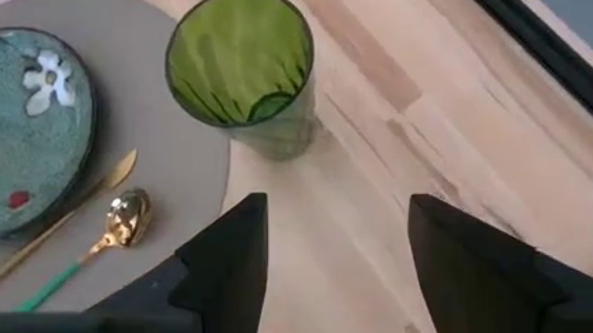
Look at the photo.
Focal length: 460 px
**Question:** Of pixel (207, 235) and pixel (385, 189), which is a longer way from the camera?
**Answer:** Pixel (385, 189)

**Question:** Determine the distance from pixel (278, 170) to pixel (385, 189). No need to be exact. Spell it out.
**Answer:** Ten centimetres

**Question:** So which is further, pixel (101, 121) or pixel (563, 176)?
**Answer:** Pixel (101, 121)

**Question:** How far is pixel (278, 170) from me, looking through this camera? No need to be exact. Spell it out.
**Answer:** Forty-two centimetres

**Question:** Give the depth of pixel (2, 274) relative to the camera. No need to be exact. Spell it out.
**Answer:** Forty-three centimetres

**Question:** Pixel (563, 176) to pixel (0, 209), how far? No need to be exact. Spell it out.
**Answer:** Fifty centimetres

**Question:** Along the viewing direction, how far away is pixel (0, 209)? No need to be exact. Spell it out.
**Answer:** Forty-three centimetres

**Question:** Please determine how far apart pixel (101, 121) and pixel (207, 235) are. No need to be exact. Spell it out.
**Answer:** Forty-one centimetres

